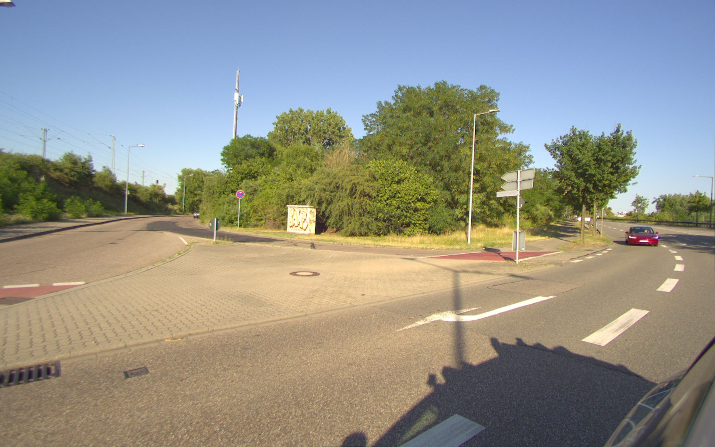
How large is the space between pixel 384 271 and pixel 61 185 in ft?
147

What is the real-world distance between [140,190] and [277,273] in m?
71.6

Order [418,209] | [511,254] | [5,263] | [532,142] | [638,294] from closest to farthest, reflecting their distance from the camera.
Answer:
[638,294], [5,263], [511,254], [418,209], [532,142]

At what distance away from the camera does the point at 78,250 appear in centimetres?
1188

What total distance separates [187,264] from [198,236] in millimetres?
10307

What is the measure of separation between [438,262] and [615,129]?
64.3 feet

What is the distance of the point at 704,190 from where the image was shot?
221 ft

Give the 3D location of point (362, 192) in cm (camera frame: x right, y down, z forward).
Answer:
(72, -184, 2602)

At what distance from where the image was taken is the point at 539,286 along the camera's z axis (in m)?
8.81

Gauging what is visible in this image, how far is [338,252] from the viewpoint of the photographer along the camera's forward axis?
14.9 meters

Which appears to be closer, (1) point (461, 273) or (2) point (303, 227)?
(1) point (461, 273)

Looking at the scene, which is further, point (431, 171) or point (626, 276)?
point (431, 171)

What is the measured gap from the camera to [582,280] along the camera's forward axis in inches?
380

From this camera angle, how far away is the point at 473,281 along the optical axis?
9.13 metres

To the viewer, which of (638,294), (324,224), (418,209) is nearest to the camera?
(638,294)

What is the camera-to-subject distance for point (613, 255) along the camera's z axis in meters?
17.9

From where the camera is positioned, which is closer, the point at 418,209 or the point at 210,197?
the point at 418,209

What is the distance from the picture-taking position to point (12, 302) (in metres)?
5.73

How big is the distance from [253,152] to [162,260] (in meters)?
32.5

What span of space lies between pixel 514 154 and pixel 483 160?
3898 mm

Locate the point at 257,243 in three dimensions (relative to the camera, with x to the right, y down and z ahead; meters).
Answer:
(-4.52, 1.11, 17.46)

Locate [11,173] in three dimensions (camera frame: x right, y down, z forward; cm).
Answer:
(-2557, -330, 2769)

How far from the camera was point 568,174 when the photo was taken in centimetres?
2404
